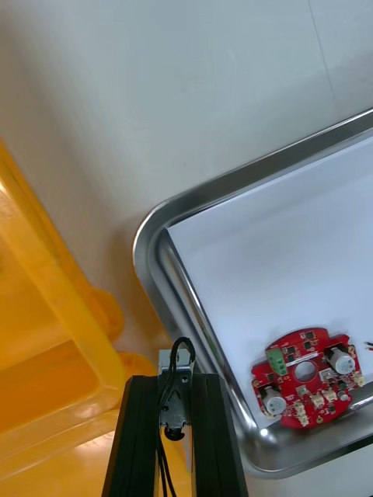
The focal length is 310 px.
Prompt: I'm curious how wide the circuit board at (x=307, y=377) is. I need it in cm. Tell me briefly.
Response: In reality, the circuit board at (x=307, y=377) is 9.1 centimeters wide.

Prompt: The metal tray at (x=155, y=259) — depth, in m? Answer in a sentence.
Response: The metal tray at (x=155, y=259) is at a depth of 0.204 meters.

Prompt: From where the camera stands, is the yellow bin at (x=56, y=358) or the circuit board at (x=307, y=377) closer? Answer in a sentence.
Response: Between the yellow bin at (x=56, y=358) and the circuit board at (x=307, y=377), the lens is nearest to the yellow bin.

